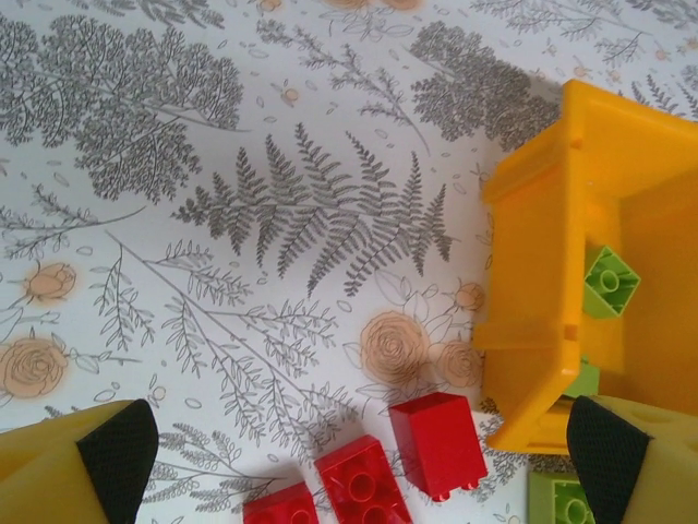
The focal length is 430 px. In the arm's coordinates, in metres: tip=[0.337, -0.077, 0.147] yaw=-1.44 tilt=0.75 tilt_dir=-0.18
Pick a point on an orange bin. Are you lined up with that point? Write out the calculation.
Orange bin: pixel (534, 284)
Going straight down, the gripper lands at: (288, 393)
Offset right in the image: about 0.109 m
Offset up in the image: about 0.049 m
Image right, in the arm's axes = (cos(yaw), sin(yaw)) = (cos(-1.44), sin(-1.44)) = (0.130, -0.991)
Image up, in the arm's axes = (-sin(yaw), cos(yaw)) = (0.991, 0.130)
Move = offset right * image right + offset up * image up = 0.109 * (0.130, -0.991) + 0.049 * (0.991, 0.130) = (0.063, -0.102) m
Target = tip + move = (0.337, -0.077) + (0.063, -0.102) = (0.400, -0.179) m
Distance to move = sqrt(0.063^2 + (-0.102)^2) = 0.120 m
Lined up (within 0.02 m)? 0.120 >= 0.02, so no
